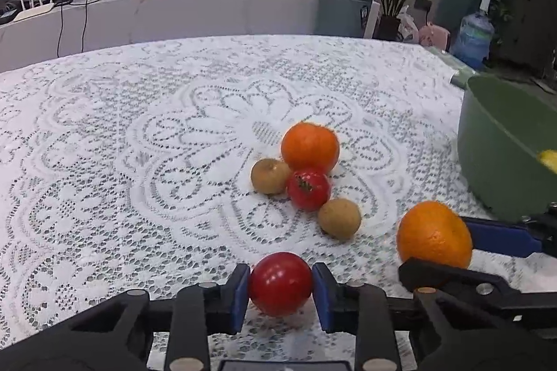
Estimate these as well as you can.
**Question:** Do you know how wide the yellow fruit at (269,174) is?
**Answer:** Approximately 2.6 cm

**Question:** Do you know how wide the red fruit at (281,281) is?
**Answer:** Approximately 3.0 cm

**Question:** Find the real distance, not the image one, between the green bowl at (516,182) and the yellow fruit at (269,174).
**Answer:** Approximately 18.9 cm

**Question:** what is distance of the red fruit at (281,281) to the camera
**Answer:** Approximately 13.9 cm

